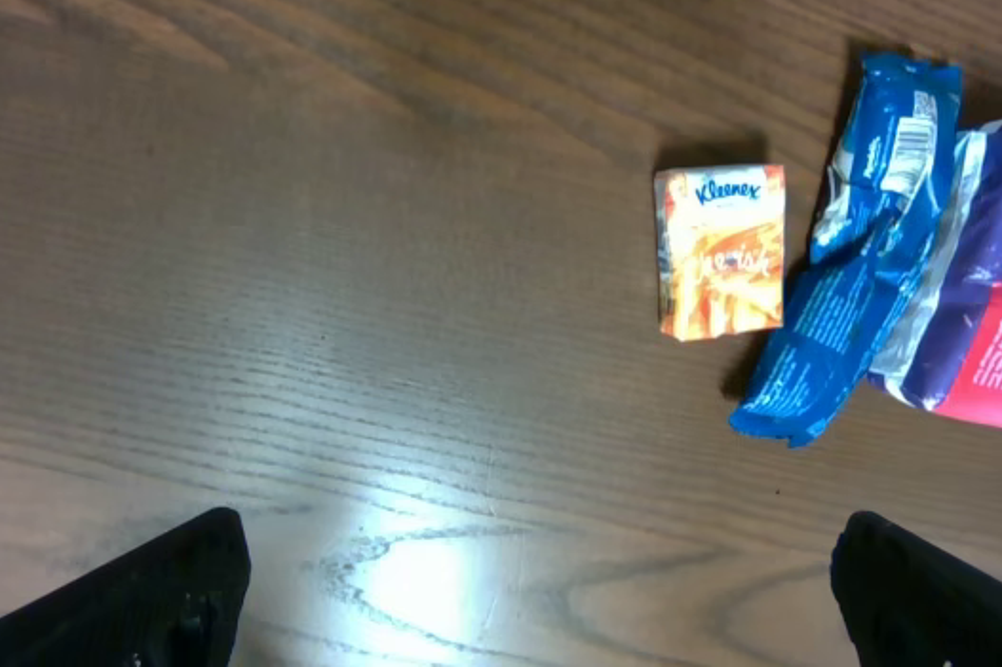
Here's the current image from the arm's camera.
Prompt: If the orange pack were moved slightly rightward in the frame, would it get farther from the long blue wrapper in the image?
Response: no

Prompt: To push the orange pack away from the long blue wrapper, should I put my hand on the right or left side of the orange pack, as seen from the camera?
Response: right

